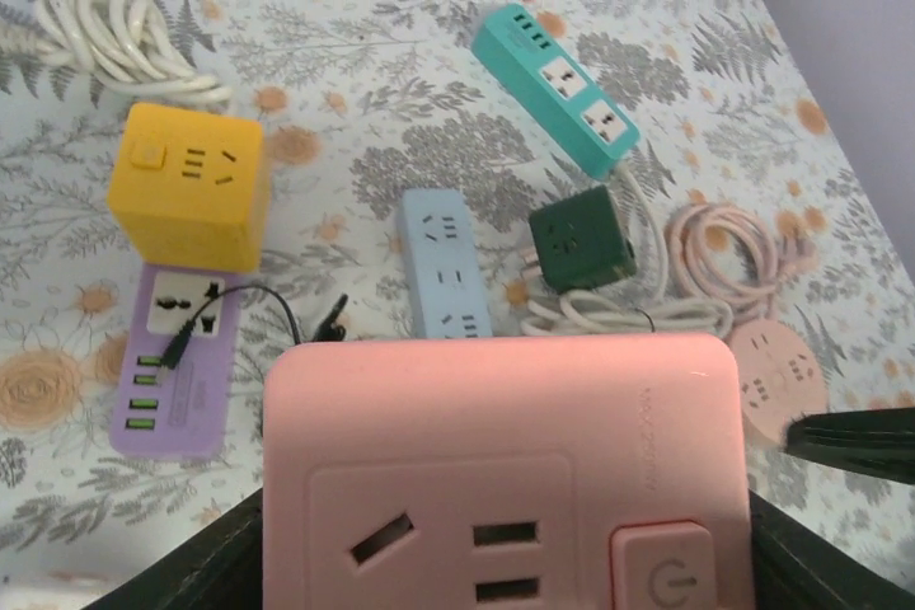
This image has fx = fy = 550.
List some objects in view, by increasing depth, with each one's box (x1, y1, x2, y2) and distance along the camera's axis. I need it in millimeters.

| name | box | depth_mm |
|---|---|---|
| yellow power socket cube | [107, 103, 271, 273] | 252 |
| purple power strip | [109, 264, 241, 459] | 274 |
| black short cable | [160, 283, 348, 372] | 330 |
| light blue power strip | [398, 189, 492, 339] | 354 |
| dark green cube | [529, 186, 637, 292] | 364 |
| teal power strip | [471, 4, 640, 180] | 444 |
| pink coiled cable | [667, 205, 817, 325] | 500 |

